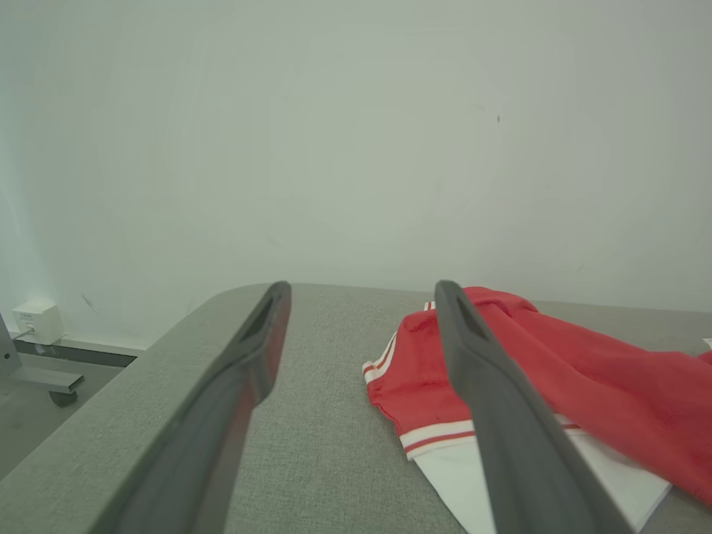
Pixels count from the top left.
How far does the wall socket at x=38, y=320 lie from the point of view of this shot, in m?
Roughly 0.804 metres from the viewpoint.

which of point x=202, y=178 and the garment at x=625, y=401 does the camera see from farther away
Point x=202, y=178 sits farther back.

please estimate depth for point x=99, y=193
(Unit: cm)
It's 72.4 centimetres away.

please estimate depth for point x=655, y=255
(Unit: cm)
I'd say 60.9 centimetres.

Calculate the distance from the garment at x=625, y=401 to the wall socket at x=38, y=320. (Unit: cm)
Around 108.8 centimetres.

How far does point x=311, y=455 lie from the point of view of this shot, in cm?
Maybe 25.6 centimetres.

